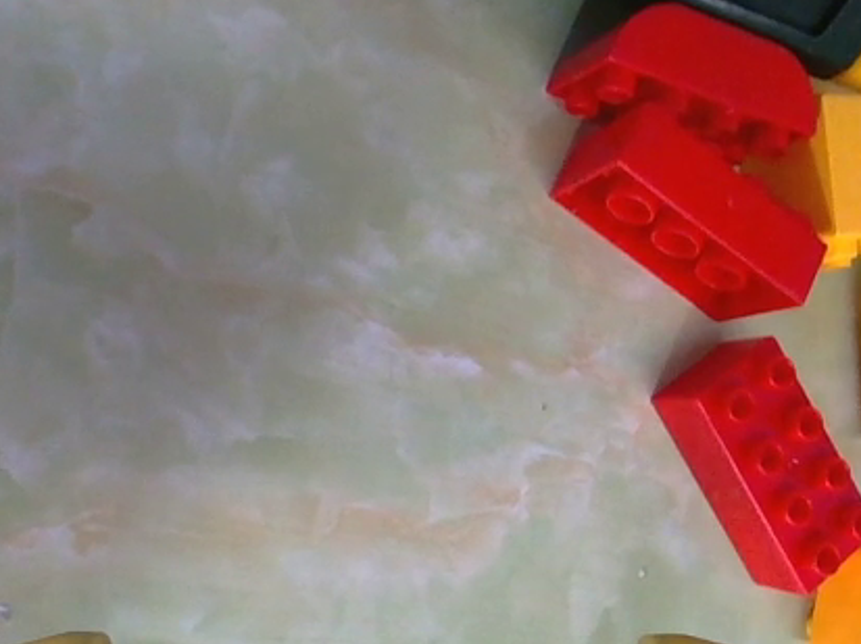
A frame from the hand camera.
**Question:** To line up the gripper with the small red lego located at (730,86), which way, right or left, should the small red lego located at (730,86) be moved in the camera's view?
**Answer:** Left

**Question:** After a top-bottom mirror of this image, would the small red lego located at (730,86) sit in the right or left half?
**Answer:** Right

